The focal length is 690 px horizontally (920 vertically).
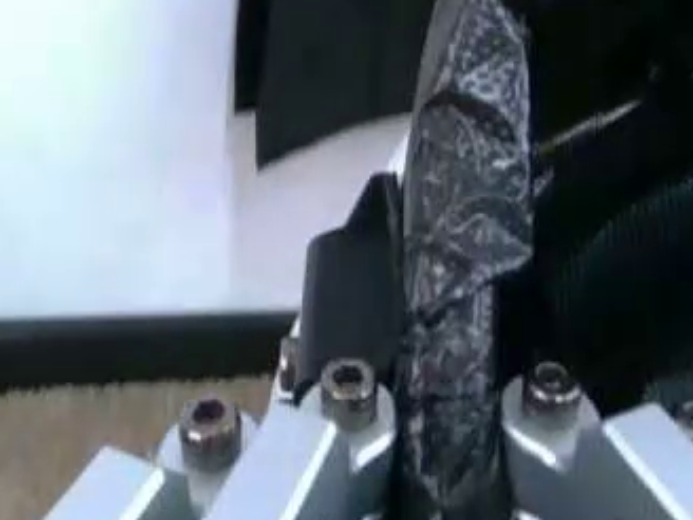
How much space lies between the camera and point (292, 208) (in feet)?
1.586

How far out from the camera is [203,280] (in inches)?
19.57

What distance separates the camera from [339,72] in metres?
0.381

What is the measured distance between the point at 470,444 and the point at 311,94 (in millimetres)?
299

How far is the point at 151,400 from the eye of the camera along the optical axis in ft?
1.714

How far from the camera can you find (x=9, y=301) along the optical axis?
455 millimetres

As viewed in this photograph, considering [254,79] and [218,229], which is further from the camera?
[218,229]

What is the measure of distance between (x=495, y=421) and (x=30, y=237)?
1.317 ft

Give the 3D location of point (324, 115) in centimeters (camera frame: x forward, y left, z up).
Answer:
(39.2, 1.2, 6.3)

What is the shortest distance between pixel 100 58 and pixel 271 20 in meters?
0.106

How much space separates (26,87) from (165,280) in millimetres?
146

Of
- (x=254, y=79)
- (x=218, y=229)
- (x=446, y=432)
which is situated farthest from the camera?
(x=218, y=229)

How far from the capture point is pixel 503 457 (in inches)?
3.77

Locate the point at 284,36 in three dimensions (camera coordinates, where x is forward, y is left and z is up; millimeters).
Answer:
(350, 31, 86)

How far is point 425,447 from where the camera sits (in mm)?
96

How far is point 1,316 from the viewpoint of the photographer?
1.514 feet

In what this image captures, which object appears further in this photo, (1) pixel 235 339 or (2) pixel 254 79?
(1) pixel 235 339

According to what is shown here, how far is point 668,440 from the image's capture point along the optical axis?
0.079 m

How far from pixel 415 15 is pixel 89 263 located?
24.6cm

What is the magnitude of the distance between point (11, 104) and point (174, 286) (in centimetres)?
15.2

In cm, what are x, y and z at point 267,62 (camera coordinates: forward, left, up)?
(35.4, 4.0, 7.7)

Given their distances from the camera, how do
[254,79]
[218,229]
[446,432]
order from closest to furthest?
[446,432] < [254,79] < [218,229]
